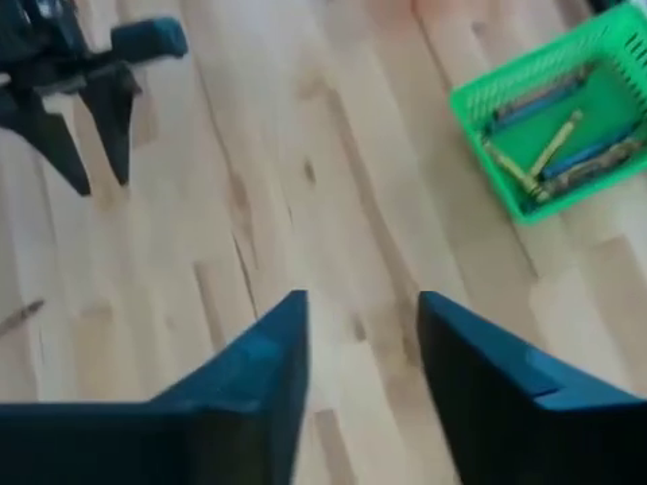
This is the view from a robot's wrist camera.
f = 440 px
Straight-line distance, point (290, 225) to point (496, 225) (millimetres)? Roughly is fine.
174 mm.
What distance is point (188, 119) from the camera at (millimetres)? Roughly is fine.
430 mm.
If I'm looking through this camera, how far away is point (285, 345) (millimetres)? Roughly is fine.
76 mm.
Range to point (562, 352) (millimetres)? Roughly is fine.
333 mm.
